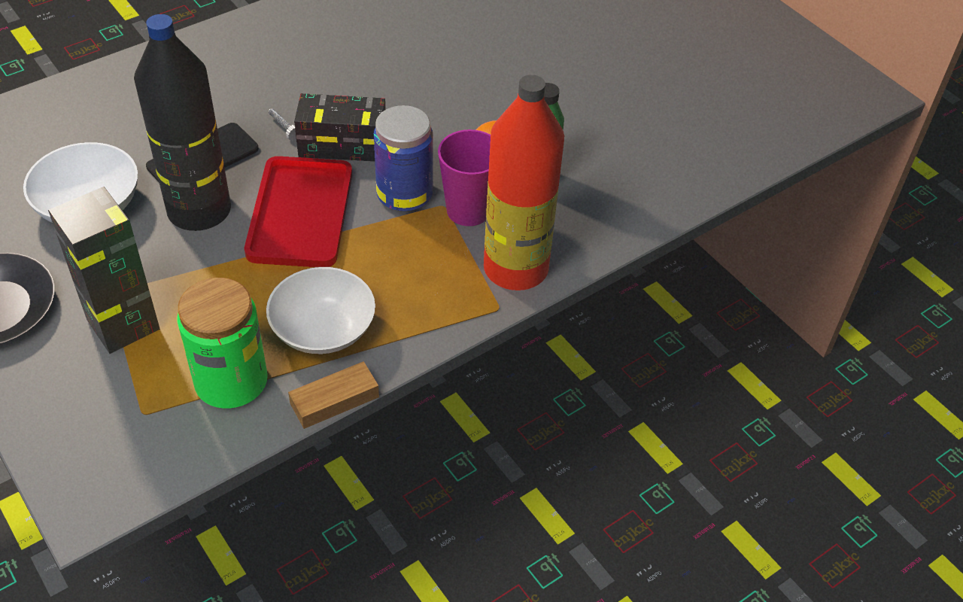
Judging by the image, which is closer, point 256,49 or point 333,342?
point 333,342

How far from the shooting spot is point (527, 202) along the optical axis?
1.407 m

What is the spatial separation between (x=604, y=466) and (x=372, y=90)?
0.807 metres

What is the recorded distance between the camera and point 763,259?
2319 millimetres

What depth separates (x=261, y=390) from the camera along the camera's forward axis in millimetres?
1399

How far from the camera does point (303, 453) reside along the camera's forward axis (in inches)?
83.03

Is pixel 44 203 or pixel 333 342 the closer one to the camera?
pixel 333 342

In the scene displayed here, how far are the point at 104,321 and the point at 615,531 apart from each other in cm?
100.7

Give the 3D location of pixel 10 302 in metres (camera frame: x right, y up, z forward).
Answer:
(-0.601, -0.001, 1.483)

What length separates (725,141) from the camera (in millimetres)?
1737

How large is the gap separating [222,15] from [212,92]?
0.195m

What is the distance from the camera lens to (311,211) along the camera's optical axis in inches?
63.19

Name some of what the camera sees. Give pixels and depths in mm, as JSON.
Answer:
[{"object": "tray", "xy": [299, 212], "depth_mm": 1602}, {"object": "bottle", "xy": [181, 129], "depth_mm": 1444}]

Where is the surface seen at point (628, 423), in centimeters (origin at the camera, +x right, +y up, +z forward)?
(27.6, -22.9, 217.7)

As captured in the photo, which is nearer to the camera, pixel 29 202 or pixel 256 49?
pixel 29 202

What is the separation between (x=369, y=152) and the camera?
1667mm

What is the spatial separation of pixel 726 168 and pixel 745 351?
688 mm

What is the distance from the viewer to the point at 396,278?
1535mm
